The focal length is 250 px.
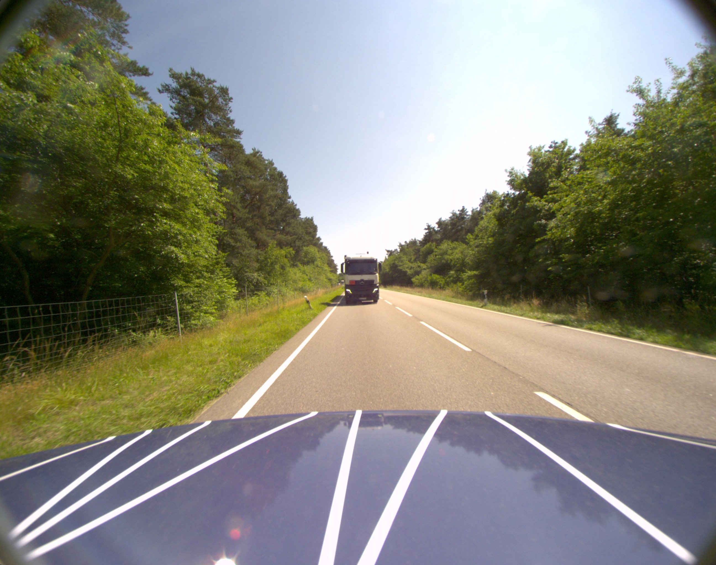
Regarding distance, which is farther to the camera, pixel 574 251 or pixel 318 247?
pixel 318 247

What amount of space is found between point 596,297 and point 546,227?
17.4ft

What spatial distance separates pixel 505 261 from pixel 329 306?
14.5 metres

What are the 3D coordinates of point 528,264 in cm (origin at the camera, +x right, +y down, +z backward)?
(1191, -149, -1769)

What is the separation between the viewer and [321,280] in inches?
2110

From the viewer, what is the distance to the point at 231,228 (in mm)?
22573

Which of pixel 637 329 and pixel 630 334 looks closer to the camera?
pixel 630 334

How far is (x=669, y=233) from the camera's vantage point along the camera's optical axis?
935 centimetres

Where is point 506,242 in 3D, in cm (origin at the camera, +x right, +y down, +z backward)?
(1197, -350, -2045)

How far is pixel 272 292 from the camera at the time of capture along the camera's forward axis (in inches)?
1004

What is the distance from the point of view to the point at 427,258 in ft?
183

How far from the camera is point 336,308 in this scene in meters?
16.4

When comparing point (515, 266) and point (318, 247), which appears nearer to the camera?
point (515, 266)

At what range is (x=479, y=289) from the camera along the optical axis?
25925mm

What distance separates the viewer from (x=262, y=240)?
25676 mm

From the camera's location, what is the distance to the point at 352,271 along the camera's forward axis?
18.8 m

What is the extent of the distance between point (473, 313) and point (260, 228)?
2324 cm

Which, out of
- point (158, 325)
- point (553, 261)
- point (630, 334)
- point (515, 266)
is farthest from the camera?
point (515, 266)

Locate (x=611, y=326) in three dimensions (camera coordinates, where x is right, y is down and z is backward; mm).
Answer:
(8719, 1428, -8678)

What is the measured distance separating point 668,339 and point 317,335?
9686mm

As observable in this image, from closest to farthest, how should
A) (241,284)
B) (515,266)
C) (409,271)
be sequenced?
(515,266) < (241,284) < (409,271)

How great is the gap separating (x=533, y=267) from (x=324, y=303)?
48.7ft

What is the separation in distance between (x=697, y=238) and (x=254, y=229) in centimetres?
2965
